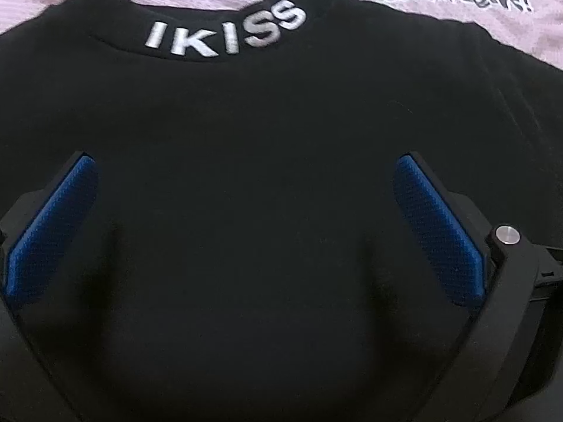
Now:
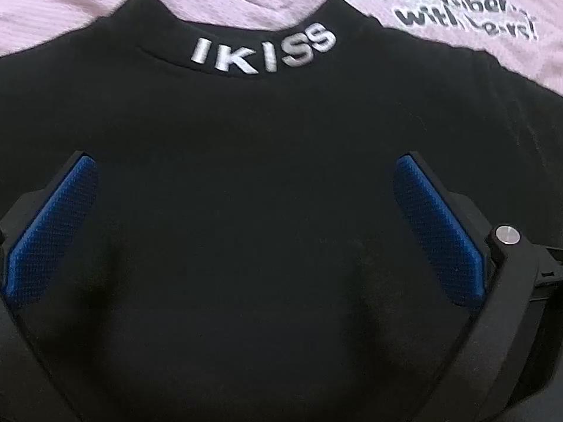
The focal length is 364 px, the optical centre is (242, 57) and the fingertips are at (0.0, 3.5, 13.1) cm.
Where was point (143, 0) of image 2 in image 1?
out of view
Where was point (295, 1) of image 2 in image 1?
out of view
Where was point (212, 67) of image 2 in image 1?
[168, 51]
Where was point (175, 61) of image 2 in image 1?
[128, 47]
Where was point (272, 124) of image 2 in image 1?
[233, 110]
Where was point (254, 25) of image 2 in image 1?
[217, 5]
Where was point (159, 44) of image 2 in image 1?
[113, 30]
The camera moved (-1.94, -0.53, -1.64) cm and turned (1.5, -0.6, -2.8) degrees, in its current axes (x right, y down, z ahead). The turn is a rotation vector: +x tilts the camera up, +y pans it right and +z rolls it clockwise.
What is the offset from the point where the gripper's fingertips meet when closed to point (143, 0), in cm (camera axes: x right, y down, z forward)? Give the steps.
Same point in image 1: out of view, so can't triangulate
Depth ≈ 20.9 cm
Right of the camera ≈ -5.9 cm
Down from the camera ≈ -3.4 cm
From the fingertips = (right, down, depth) − fingertips = (-5.9, -3.4, 20.9) − (0.0, 3.5, 13.1) = (-5.9, -6.9, 7.8) cm
Between the fingers? no
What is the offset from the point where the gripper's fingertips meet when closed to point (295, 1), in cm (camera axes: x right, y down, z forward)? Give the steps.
Same point in image 1: out of view, so can't triangulate
Depth ≈ 25.8 cm
Right of the camera = (x − centre x) × depth ÷ focal length = (295 − 242) × 25.8 ÷ 364 = 3.8 cm
Down from the camera = (y − centre y) × depth ÷ focal length = (1 − 57) × 25.8 ÷ 364 = -4.0 cm
From the fingertips = (right, down, depth) − fingertips = (3.8, -4.0, 25.8) − (0.0, 3.5, 13.1) = (3.8, -7.5, 12.7) cm
Between the fingers? no
